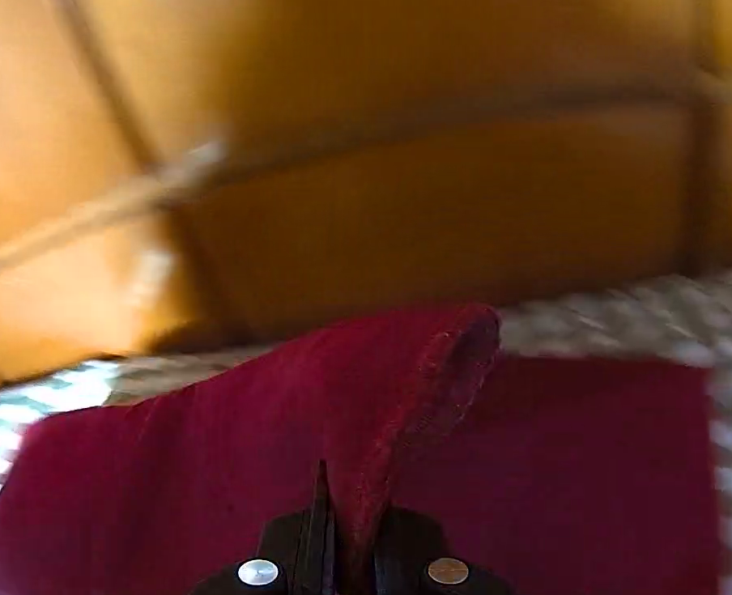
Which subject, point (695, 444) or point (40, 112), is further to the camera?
point (40, 112)

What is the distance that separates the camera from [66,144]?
12.82 inches

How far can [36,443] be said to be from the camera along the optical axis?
32.4 centimetres

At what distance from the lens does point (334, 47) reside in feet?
0.90

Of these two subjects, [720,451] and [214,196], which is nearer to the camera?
[720,451]

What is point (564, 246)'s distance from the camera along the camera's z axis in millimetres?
351

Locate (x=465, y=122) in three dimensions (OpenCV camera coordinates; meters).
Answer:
(0.063, -0.112, 0.300)

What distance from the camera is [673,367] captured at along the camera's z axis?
23.9cm

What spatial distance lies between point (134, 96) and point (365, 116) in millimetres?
160

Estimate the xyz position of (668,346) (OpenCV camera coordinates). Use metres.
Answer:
(0.185, 0.025, 0.265)

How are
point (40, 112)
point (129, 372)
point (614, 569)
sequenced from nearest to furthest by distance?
point (614, 569)
point (40, 112)
point (129, 372)

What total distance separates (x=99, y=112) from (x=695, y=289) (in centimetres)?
44.8

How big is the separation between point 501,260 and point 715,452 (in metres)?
0.21

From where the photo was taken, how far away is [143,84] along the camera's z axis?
0.966ft

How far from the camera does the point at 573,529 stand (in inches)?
7.63

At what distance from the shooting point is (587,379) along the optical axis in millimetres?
248

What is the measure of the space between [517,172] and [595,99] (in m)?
0.07
